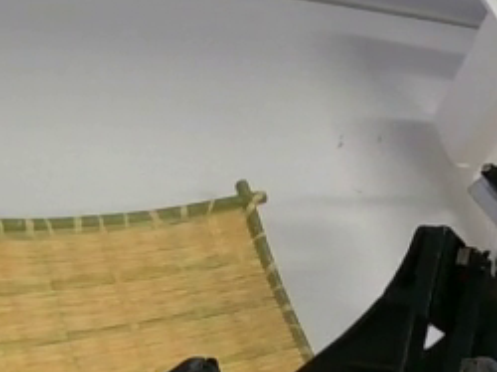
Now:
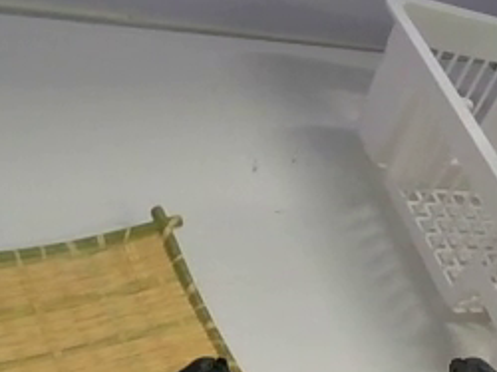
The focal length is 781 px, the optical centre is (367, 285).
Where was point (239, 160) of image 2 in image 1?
[325, 135]
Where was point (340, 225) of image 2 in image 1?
[423, 211]
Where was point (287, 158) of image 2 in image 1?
[373, 136]
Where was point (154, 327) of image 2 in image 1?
[231, 305]
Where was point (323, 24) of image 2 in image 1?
out of view
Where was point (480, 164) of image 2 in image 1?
out of view
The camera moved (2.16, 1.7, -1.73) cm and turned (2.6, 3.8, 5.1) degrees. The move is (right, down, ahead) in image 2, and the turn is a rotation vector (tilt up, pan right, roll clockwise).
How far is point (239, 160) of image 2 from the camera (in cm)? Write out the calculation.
In image 1: (325, 135)
Lens distortion: small
Without the rotation = (325, 135) rotated by (-2.6, -3.8, -5.1) degrees = (262, 177)
Parallax in x = 262 - 239 = 23 px
Pixels from centre = 262 - 367 = -105 px
Depth = (focal length * move right - pixels from centre * move ahead) / parallax = (781 * 2.16 - (-105) * (-1.73)) / 23 = (1686.96 - 181.65) / 23 = 1505.31 / 23 = 65.4 cm
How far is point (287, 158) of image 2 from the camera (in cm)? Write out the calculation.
In image 1: (373, 136)
Lens distortion: small
Without the rotation = (373, 136) rotated by (-2.6, -3.8, -5.1) degrees = (310, 174)
Parallax in x = 310 - 287 = 23 px
Pixels from centre = 310 - 367 = -57 px
Depth = (focal length * move right - pixels from centre * move ahead) / parallax = (781 * 2.16 - (-57) * (-1.73)) / 23 = (1686.96 - 98.61) / 23 = 1588.35 / 23 = 69.1 cm
